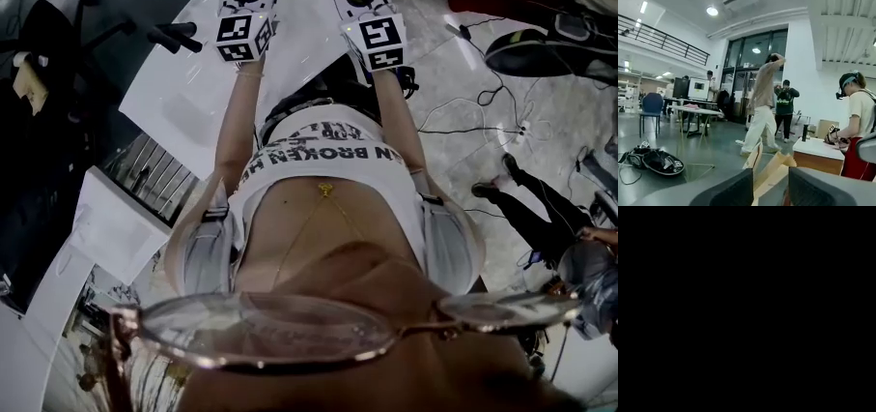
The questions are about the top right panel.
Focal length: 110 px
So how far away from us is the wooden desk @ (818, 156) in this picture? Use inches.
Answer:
26.3 inches
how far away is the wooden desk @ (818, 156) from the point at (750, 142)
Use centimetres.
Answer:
106.4 centimetres
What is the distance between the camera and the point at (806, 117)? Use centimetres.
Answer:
273.9 centimetres
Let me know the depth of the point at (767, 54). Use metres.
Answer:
4.475 metres
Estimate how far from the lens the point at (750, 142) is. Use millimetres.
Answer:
1594 millimetres
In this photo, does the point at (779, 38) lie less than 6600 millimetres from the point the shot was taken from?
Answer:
yes
